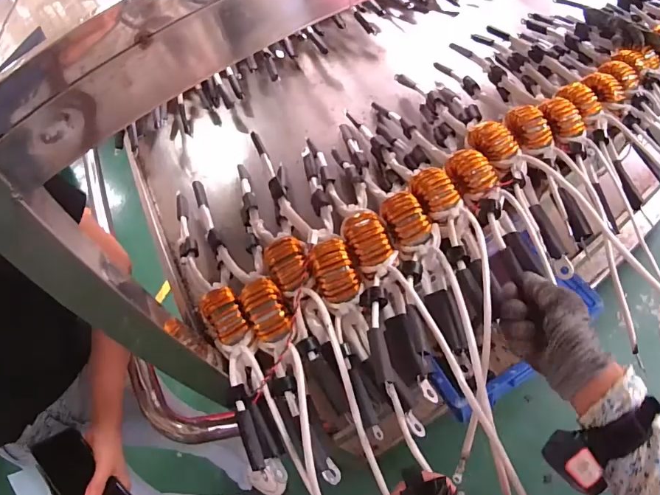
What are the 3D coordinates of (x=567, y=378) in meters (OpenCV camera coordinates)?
(0.191, 0.112, 0.325)

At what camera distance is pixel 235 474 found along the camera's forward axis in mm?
1226

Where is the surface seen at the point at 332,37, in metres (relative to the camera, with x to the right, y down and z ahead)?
(0.000, -0.421, 0.848)

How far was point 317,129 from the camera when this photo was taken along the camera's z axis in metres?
0.704

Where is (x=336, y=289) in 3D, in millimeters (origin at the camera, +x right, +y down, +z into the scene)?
(6, 43, 464)

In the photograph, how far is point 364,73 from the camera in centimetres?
79.7

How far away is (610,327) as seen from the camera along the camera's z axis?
1.264 m

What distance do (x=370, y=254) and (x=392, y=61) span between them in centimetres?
49.0

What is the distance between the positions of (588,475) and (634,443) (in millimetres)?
46

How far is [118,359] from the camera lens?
509mm

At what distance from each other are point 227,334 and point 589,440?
0.357 meters

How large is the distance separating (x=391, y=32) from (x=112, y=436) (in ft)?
2.952

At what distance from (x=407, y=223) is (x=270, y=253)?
0.496 ft

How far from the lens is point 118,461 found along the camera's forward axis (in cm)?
45.4

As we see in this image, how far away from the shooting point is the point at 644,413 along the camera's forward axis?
28.8cm

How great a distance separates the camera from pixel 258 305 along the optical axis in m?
0.459

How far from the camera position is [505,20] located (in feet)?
2.543
